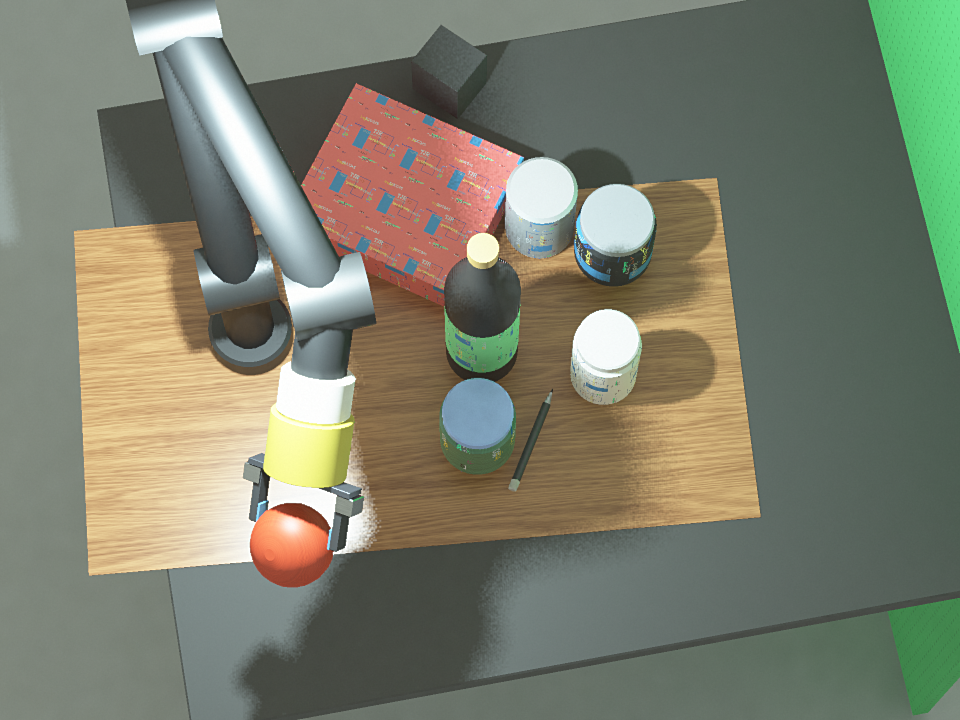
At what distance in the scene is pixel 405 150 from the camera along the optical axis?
8.958 ft

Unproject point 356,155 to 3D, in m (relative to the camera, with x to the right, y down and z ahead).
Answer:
(-0.131, -0.217, 2.728)

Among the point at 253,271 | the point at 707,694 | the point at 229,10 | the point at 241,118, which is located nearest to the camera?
the point at 241,118

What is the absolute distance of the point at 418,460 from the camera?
267.7 cm

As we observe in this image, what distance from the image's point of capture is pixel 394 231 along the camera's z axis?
2701 millimetres

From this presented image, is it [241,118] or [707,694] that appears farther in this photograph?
[707,694]

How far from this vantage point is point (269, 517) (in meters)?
2.35

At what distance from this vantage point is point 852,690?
329.5 centimetres

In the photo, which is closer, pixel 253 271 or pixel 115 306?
pixel 253 271

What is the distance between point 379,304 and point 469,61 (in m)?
0.28

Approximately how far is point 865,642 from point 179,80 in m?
1.48

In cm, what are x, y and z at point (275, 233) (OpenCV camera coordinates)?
(-17.9, -11.1, 224.7)

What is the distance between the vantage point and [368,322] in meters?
2.29

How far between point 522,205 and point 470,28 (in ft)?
3.25

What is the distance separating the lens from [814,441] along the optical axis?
8.811 feet

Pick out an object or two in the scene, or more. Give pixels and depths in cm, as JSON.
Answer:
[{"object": "box", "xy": [449, 71], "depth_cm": 273.9}]

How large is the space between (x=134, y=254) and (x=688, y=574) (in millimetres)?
681

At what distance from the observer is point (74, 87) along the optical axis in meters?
3.56
